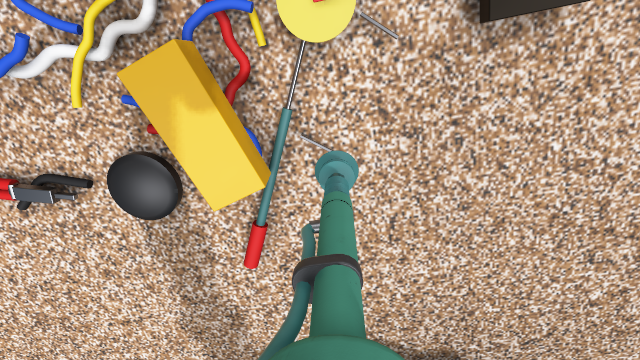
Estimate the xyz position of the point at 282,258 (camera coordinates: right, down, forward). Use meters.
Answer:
(-0.072, 0.151, 0.592)

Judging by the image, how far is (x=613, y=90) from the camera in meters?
0.45

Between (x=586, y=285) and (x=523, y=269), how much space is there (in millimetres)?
126

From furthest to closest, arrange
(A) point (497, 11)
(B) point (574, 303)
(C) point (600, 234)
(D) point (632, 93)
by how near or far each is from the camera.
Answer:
(B) point (574, 303)
(C) point (600, 234)
(D) point (632, 93)
(A) point (497, 11)

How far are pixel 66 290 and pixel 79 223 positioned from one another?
0.18 meters

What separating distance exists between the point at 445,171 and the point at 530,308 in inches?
13.76

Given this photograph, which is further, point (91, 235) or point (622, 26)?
point (91, 235)

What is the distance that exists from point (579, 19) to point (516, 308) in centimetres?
50.9

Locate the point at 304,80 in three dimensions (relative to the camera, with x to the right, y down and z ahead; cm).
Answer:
(-2.4, -15.2, 46.9)

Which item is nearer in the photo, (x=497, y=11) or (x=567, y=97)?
(x=497, y=11)

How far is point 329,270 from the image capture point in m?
0.11

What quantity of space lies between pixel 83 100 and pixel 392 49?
495mm

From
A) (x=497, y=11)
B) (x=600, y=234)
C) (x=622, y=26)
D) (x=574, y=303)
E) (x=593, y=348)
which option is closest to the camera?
(x=497, y=11)

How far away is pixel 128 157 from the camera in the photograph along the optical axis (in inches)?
20.03

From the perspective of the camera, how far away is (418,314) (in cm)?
62.5

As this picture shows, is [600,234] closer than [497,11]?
No

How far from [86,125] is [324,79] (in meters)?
0.40

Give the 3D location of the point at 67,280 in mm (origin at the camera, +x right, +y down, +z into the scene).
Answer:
(-526, 209, 641)

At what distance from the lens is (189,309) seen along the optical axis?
2.142 ft

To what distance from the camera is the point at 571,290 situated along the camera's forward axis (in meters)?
0.58

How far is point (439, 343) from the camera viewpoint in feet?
2.13

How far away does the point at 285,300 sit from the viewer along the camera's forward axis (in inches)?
24.80

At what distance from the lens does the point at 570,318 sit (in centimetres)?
60.8
